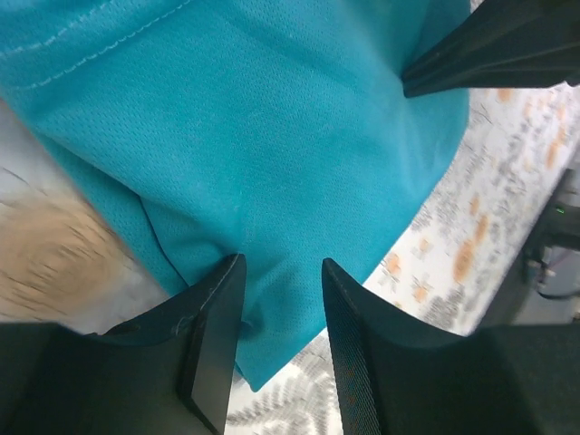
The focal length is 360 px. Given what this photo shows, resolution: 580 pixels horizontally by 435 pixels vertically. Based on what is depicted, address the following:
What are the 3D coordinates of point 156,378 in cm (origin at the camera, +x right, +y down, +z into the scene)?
(-1.9, 2.4, 5.3)

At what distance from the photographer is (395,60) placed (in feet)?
0.605

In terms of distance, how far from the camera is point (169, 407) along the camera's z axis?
63mm

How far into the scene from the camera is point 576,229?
1.556 feet

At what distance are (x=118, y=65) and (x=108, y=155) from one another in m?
0.026

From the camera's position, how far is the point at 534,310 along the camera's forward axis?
1.907 feet

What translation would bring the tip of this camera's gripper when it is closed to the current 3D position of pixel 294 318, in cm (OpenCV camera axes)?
(0.7, 2.9, 2.0)

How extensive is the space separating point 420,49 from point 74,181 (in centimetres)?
18.3

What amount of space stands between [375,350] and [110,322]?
0.325 feet

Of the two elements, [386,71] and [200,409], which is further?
[386,71]

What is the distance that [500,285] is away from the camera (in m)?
0.422

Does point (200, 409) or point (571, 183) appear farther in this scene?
point (571, 183)

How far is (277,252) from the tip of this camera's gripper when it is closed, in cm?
1.0

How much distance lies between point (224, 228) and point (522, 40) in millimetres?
148

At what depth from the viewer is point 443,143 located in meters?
0.241

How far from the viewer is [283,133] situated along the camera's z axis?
147 millimetres

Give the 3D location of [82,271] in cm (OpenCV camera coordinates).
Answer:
(-6.5, 1.6, 11.4)

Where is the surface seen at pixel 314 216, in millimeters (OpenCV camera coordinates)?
(15, -2, 169)

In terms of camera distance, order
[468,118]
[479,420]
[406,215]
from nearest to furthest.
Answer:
[479,420]
[406,215]
[468,118]

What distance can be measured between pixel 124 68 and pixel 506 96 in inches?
13.17

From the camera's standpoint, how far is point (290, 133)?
149 mm

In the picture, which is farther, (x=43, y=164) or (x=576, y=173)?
(x=576, y=173)

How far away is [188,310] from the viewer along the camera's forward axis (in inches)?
3.45

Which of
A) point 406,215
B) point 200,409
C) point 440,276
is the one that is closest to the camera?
point 200,409

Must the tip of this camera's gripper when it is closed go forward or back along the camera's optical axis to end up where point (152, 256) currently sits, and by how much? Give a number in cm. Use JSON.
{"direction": "back", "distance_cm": 2.5}

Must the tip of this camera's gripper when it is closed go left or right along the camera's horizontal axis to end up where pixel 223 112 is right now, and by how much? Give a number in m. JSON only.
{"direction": "left", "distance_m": 0.020}

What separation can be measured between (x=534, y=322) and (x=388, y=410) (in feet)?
2.270
